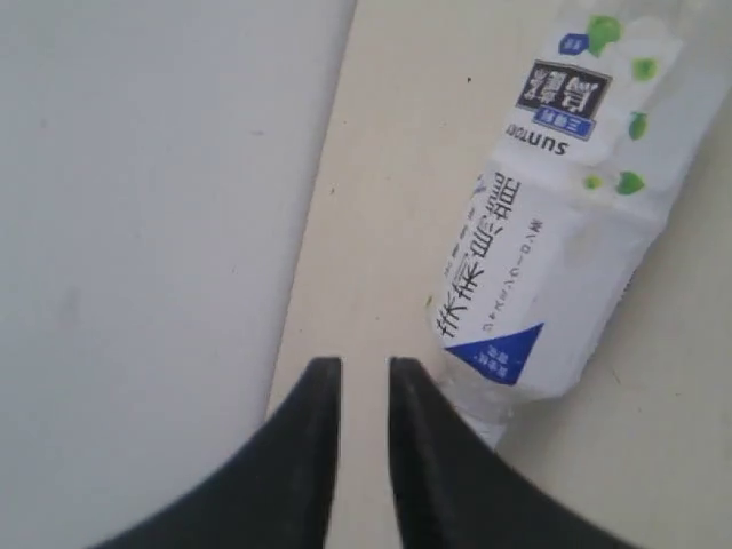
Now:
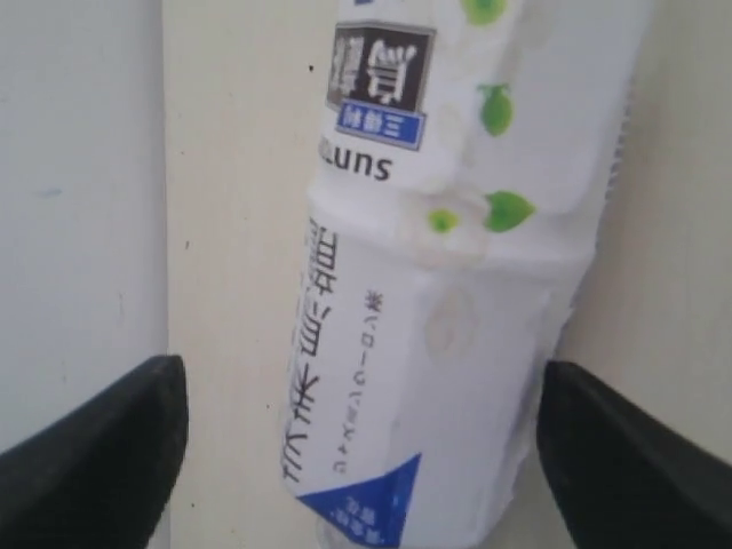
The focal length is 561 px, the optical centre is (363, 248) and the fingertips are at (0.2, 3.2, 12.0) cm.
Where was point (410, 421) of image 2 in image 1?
[544, 300]
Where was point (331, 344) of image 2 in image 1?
[496, 251]
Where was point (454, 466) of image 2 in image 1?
[562, 335]
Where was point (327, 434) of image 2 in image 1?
[482, 306]
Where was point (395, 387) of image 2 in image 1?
[537, 279]
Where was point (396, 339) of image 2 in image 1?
[547, 249]
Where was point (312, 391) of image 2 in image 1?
[476, 279]
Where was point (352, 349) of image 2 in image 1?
[513, 254]
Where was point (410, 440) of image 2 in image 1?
[540, 313]
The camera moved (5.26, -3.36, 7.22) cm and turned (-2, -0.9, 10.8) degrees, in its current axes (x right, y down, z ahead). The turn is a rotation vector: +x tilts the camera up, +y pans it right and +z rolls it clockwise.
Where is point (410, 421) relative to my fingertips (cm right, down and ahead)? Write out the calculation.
In image 1: (544, 300)
Lens distortion: small
Without the rotation = (544, 300) rotated by (2, 0.9, -10.8) degrees = (558, 245)
Disparity in y = 245 - 421 = -176 px
Pixels from centre = 245 - 248 = -3 px
Depth = (focal length · move down - pixels from centre · move ahead) / disparity = (561 · (-3.36) - (-3) · 7.22) / (-176) = (-1884.96 - (-21.66)) / (-176) = -1863.3 / (-176) = 10.6 cm
Right of the camera = (x - centre x) · depth / focal length = (410 - 363) · 10.6 / 561 = 0.9 cm
Down from the camera = (y - centre y) · depth / focal length = (421 - 248) · 10.6 / 561 = 3.3 cm
Offset = (right, down, depth) - fingertips = (0.9, 3.3, 10.6) - (0.2, 3.2, 12.0) = (0.7, 0.1, -1.4) cm
Is that point where the fingertips would close? yes
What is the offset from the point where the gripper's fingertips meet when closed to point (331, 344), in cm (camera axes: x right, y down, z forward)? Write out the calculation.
In image 1: (496, 251)
Lens distortion: small
Without the rotation = (496, 251) rotated by (2, 0.9, -10.8) degrees = (502, 206)
Disparity in x = 502 - 331 = 171 px
Pixels from centre = 502 - 363 = 139 px
Depth = (focal length · move right - pixels from centre · move ahead) / disparity = (561 · 5.26 - 139 · 7.22) / 171 = (2950.86 - 1003.58) / 171 = 1947.28 / 171 = 11.4 cm
Right of the camera = (x - centre x) · depth / focal length = (331 - 363) · 11.4 / 561 = -0.7 cm
Down from the camera = (y - centre y) · depth / focal length = (344 - 248) · 11.4 / 561 = 2.0 cm
Offset = (right, down, depth) - fingertips = (-0.7, 2.0, 11.4) - (0.2, 3.2, 12.0) = (-0.9, -1.2, -0.6) cm
Is that point where the fingertips would close? maybe
